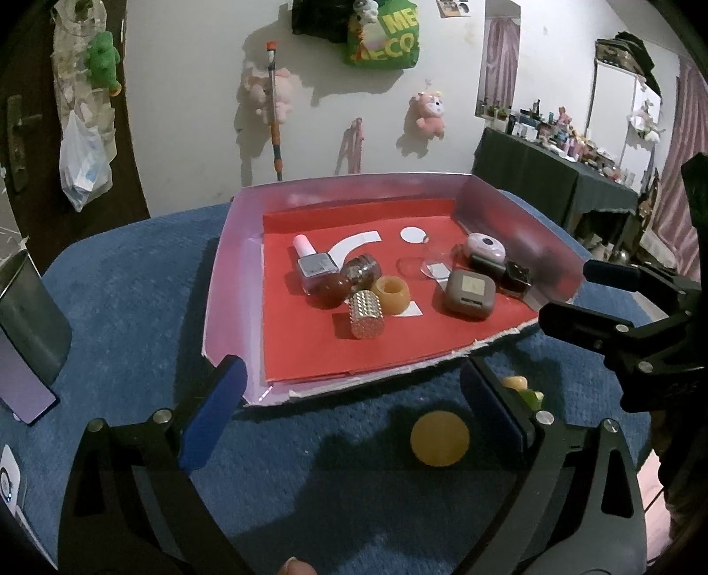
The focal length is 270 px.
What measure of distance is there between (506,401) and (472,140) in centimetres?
163.2

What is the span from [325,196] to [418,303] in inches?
6.51

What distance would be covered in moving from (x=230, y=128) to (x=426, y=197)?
104.8 cm

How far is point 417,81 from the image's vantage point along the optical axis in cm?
102.7

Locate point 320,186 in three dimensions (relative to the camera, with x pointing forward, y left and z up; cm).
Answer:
(30.0, 3.6, 11.1)

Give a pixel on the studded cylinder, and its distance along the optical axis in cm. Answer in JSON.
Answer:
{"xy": [366, 315], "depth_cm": 19.6}

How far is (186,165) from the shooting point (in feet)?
3.30

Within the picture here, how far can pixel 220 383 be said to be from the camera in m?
0.08

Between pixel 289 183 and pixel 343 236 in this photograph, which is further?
pixel 343 236

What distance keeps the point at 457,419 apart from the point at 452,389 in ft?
0.11

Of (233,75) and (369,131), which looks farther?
(369,131)

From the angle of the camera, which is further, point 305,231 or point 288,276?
point 305,231

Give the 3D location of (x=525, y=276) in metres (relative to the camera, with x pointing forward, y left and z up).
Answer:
(0.248, -0.185, 0.007)

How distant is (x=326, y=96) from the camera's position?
99.5 cm

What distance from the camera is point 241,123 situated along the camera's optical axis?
0.97 m

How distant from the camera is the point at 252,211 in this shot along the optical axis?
0.960 feet

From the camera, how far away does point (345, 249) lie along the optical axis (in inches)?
11.87

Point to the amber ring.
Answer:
[391, 295]

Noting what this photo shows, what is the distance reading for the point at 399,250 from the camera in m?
0.31

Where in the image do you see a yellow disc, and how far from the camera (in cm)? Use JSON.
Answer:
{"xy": [439, 438], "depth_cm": 13.7}
